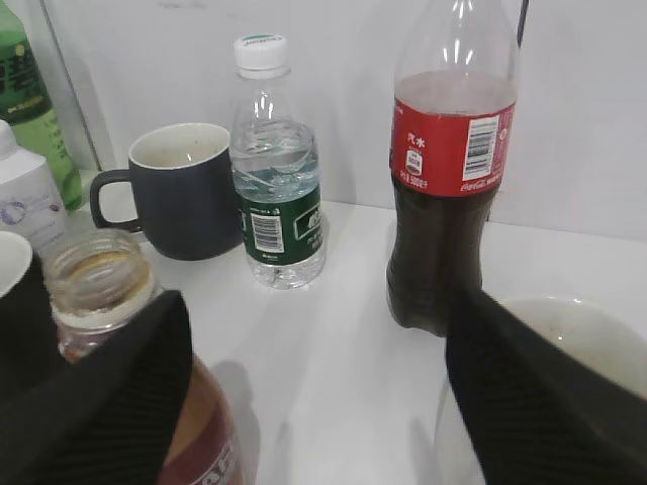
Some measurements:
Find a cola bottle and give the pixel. (x=445, y=182)
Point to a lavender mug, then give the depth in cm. not in the image
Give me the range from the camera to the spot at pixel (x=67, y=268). 15.2 cm
